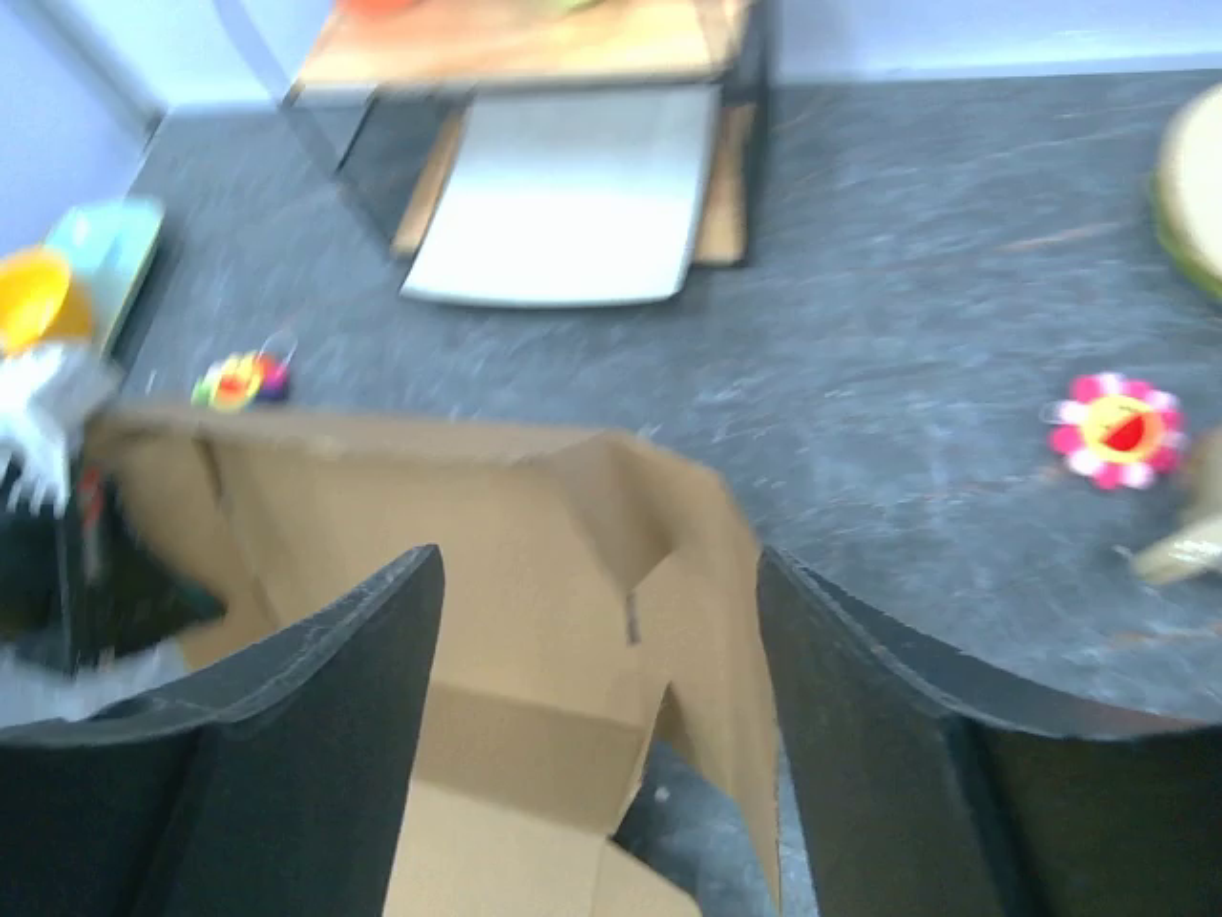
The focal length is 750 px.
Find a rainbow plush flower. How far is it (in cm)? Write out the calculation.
Location: (1117, 434)
Endpoints: (1094, 479), (1143, 382)
Apparent size = sqrt((1143 - 1094)^2 + (479 - 382)^2) = 109 px
Actual size ≈ 6.5 cm
Depth = focal length * actual size / apparent size = 750 * 6.5 / 109 = 44.7 cm
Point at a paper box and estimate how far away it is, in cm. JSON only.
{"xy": [600, 629], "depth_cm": 39.3}
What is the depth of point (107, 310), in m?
0.644
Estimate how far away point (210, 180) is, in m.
0.729
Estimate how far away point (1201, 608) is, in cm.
39.0
